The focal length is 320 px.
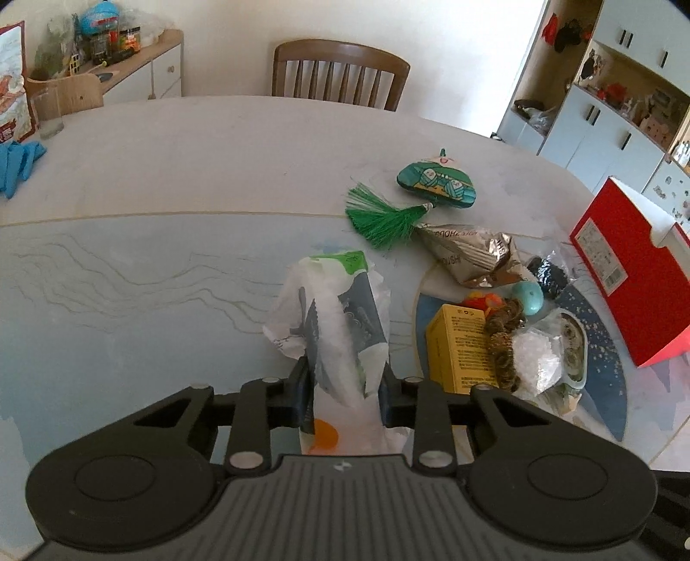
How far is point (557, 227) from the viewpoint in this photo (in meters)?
0.377

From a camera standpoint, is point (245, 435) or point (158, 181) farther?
point (158, 181)

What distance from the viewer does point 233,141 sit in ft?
1.130

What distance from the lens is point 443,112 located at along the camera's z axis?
3.801 ft

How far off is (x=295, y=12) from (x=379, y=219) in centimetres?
100.0

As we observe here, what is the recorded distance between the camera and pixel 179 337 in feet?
0.610

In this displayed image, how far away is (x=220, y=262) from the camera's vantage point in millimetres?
229

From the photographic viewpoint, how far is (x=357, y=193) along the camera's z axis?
31.5 centimetres

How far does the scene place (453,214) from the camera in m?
0.327

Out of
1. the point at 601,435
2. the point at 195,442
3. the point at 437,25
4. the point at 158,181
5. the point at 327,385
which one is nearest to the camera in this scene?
the point at 195,442

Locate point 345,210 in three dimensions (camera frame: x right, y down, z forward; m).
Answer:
(0.003, -0.071, 0.294)

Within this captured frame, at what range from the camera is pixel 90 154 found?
11.64 inches

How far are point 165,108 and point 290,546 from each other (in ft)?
1.790

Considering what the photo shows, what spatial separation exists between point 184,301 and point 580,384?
30.5 centimetres

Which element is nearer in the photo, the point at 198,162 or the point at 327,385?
the point at 327,385

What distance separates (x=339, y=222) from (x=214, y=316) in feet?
0.451

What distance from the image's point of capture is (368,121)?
1.458 ft

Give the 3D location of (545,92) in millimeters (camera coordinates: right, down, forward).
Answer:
(2002, -1921, 2286)

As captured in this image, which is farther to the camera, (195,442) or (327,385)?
(327,385)

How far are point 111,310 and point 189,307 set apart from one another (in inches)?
2.39

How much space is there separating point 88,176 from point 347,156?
31.2 centimetres

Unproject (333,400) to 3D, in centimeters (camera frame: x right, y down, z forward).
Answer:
(-0.3, 4.5, 12.6)

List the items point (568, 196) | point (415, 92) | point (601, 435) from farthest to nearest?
1. point (415, 92)
2. point (568, 196)
3. point (601, 435)
